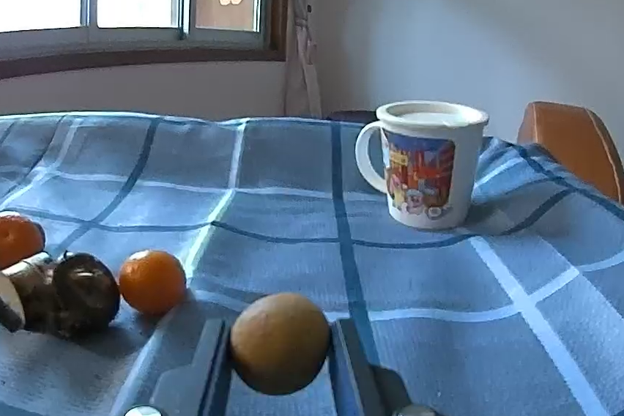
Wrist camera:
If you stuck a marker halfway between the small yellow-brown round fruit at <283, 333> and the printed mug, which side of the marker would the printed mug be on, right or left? right
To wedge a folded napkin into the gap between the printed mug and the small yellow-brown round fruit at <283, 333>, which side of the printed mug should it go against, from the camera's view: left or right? left
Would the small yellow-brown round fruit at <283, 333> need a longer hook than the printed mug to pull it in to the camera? no
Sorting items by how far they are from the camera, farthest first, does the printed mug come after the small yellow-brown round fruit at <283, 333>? no
